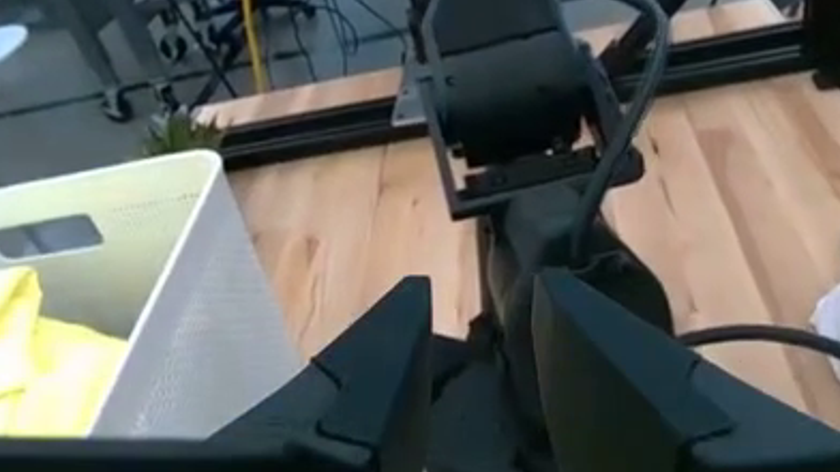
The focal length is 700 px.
The gap from the gripper tips to the white tub @ x=166, y=288 is around 24.5 cm.
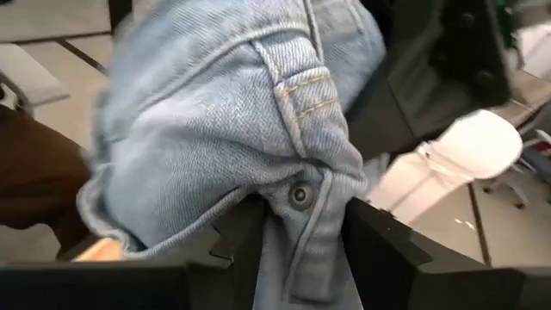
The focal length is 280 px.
The gap from the gripper tips to the metal button @ x=300, y=195 is around 1.8 cm.
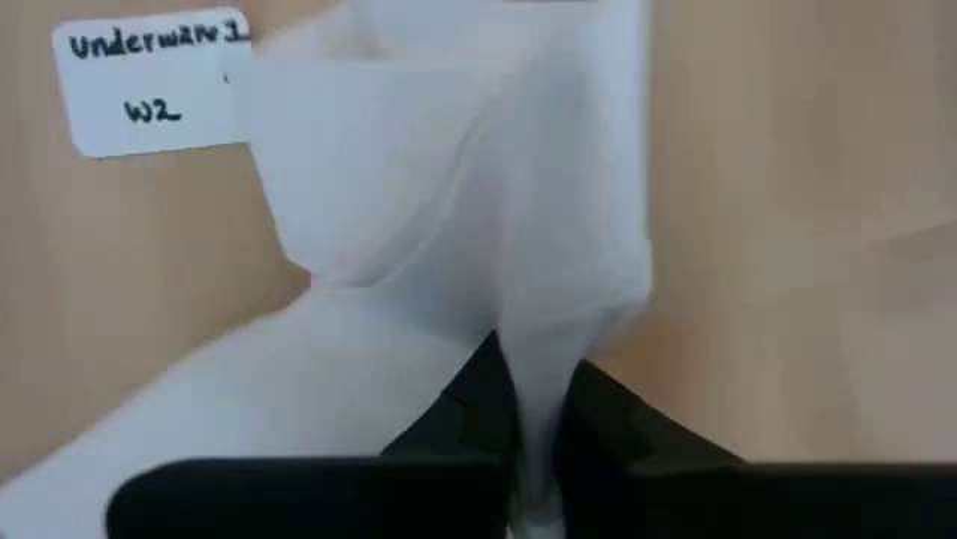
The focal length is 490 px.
The gap from the gripper tips to the white cloth @ x=449, y=195 is around 5.1 cm.
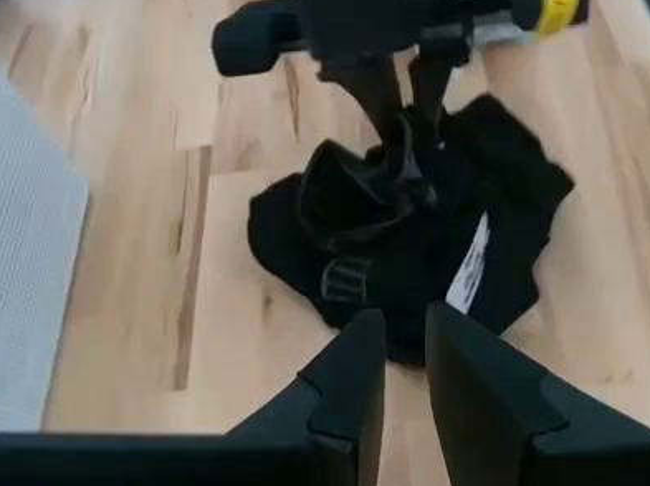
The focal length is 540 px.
The gap from the gripper tips to the black garment @ x=392, y=222 is around 21.0 cm.
